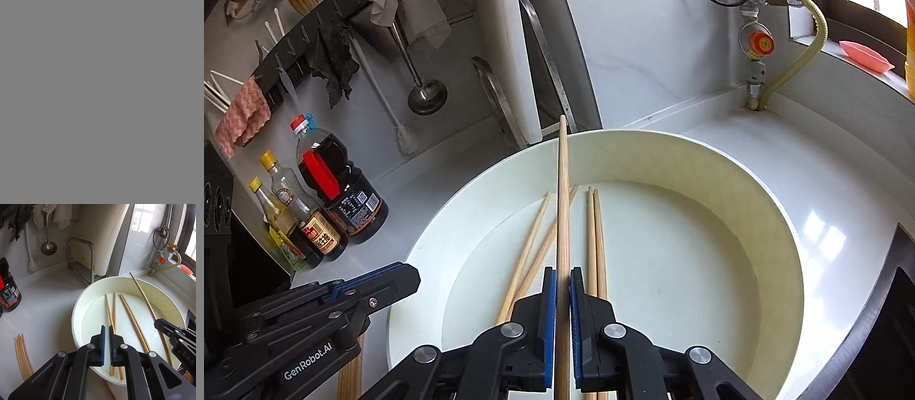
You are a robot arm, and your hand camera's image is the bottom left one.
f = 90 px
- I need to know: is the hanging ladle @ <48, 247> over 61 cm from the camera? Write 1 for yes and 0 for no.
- 0
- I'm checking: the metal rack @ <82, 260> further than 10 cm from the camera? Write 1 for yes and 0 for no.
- 1
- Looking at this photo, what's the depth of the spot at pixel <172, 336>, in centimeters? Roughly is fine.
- I'd say 9 cm.
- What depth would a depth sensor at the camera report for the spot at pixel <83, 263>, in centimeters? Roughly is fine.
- The camera is 33 cm from the spot at pixel <83, 263>.
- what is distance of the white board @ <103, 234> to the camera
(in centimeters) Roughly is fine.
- The white board @ <103, 234> sits about 21 cm away.
